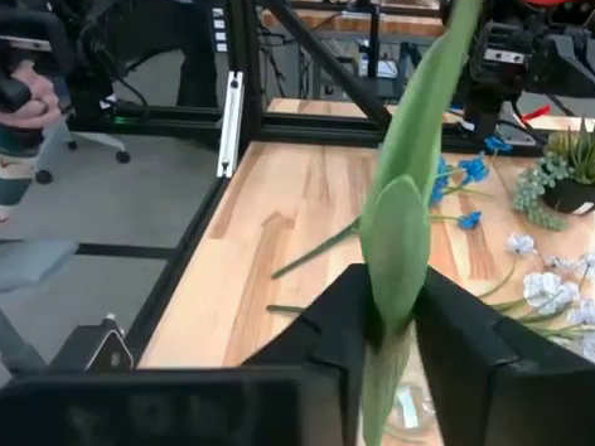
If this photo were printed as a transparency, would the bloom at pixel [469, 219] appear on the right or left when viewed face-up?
right
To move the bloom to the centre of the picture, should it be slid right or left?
left
